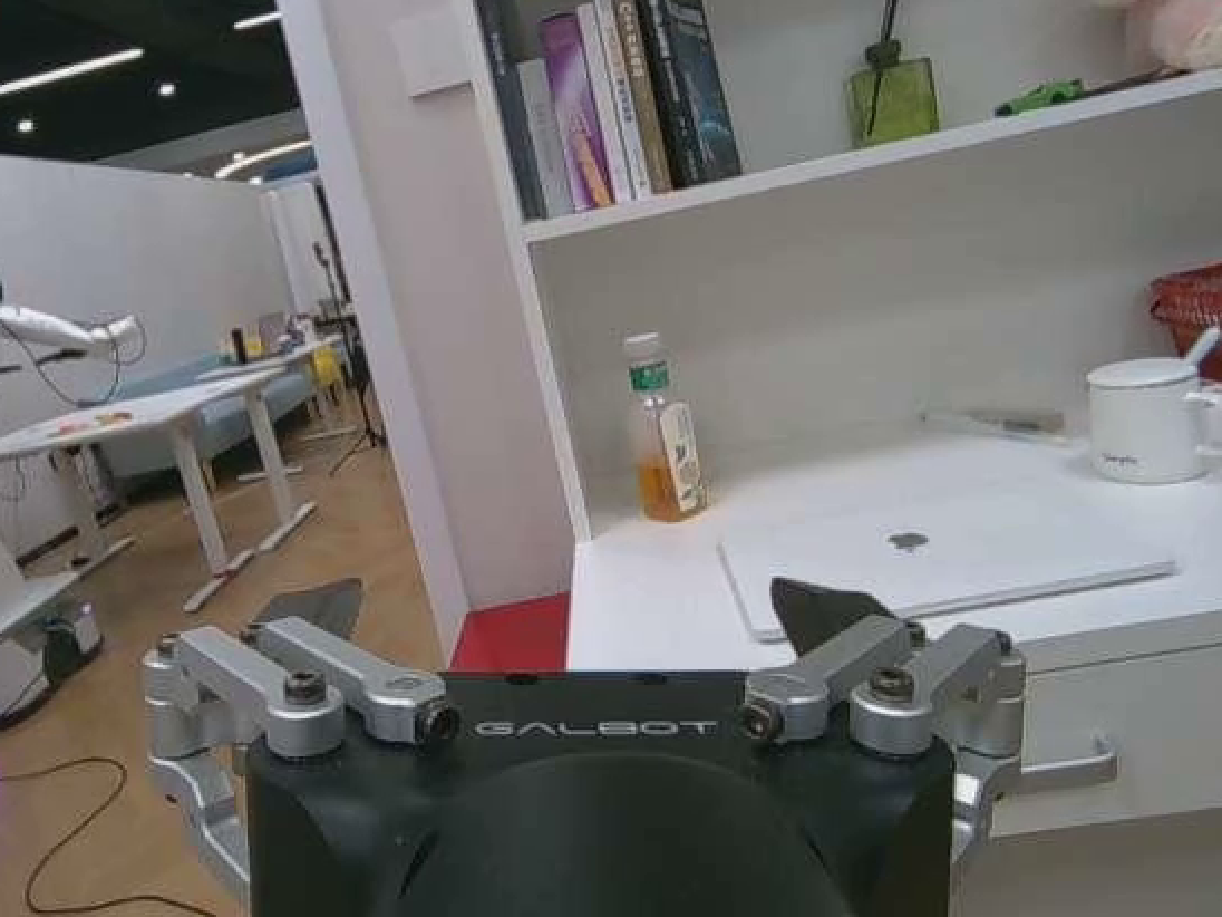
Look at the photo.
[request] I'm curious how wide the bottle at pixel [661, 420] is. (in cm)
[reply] 6.7cm.
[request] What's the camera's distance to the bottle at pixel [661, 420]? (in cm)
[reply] 90.6cm.
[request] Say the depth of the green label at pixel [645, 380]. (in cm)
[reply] 90.4cm.
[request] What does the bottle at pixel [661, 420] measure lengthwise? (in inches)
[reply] 8.0in.
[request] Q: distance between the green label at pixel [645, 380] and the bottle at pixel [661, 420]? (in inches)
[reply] 1.7in.
